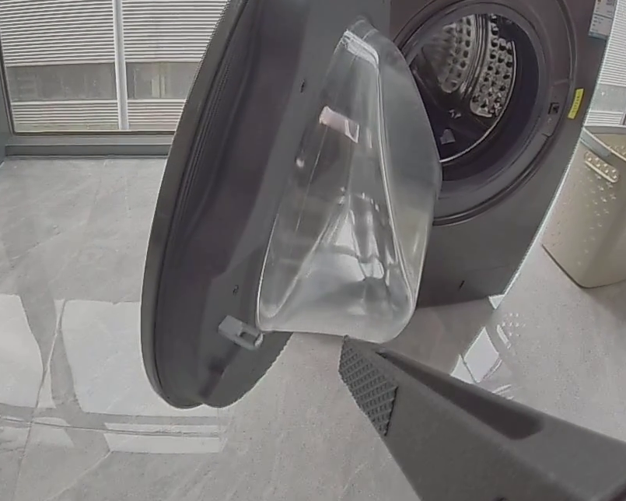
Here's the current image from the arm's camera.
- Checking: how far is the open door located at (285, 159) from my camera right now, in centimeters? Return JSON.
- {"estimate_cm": 21.6}
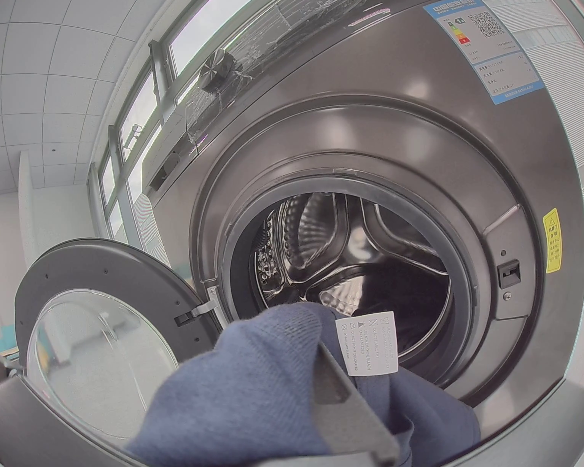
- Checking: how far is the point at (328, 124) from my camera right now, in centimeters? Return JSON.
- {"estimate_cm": 16.7}
